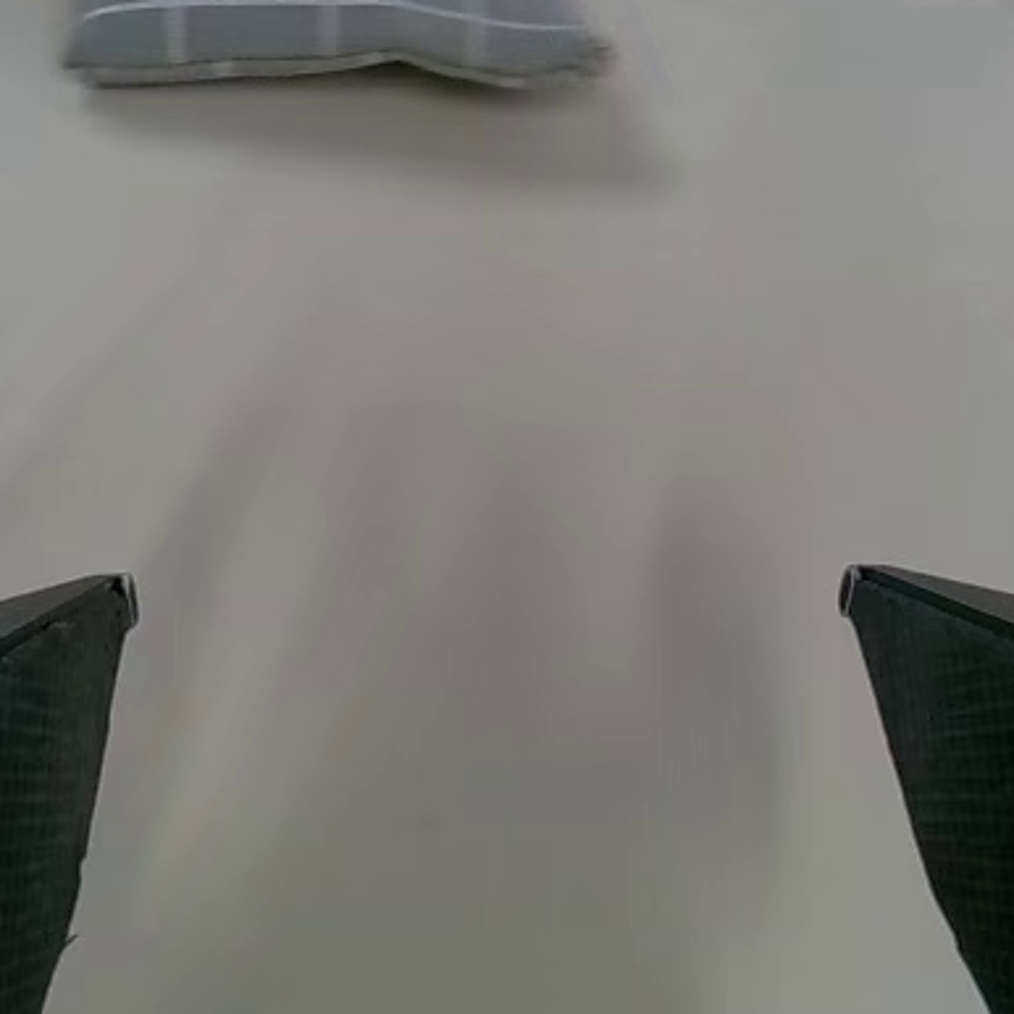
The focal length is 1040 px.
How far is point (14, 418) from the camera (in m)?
0.19
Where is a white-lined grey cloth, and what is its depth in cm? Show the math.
Position in the image: (185, 1)
Edge pixels: (80, 3), (573, 3)
Span in pixels = 573 - 80 = 493 px
Physical span: about 12.0 cm
Depth = focal length * physical span / span in pixels = 1040 * 12.0 / 493 = 25.3 cm
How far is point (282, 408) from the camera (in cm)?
19.6
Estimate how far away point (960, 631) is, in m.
0.09
